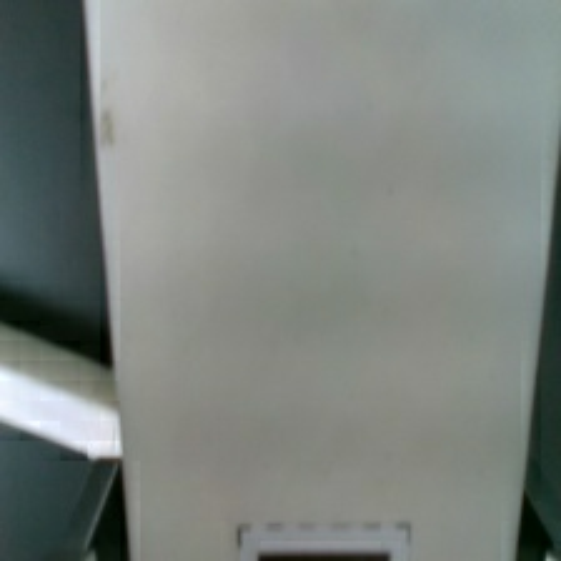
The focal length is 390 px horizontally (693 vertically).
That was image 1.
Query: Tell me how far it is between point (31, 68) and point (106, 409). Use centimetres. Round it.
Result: That's roughly 12 cm.
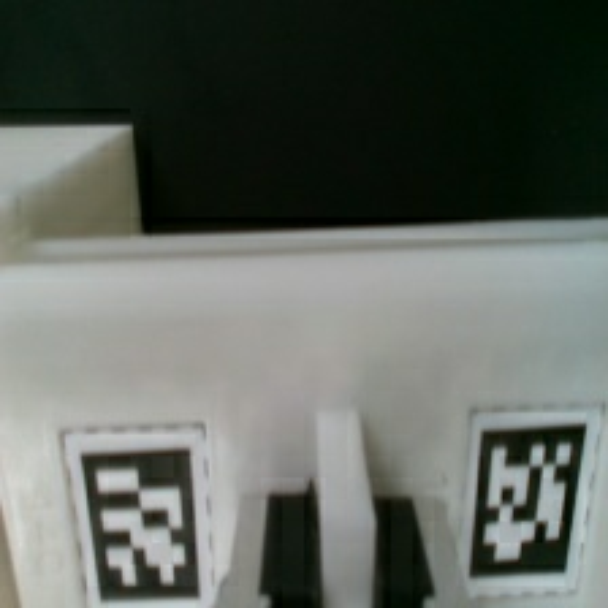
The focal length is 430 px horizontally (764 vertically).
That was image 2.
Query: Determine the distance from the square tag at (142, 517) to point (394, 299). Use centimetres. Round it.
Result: roughly 5 cm
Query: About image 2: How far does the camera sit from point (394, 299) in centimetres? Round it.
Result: About 7 cm.
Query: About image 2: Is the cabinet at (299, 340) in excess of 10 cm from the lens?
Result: No.
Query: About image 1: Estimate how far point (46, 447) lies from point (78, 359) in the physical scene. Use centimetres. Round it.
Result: About 6 cm, straight-line.
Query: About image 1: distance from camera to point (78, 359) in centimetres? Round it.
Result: Estimated at 25 cm.
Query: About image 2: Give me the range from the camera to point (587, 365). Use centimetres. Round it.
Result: The camera is 7 cm from point (587, 365).
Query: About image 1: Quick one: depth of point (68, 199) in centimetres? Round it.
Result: About 25 cm.
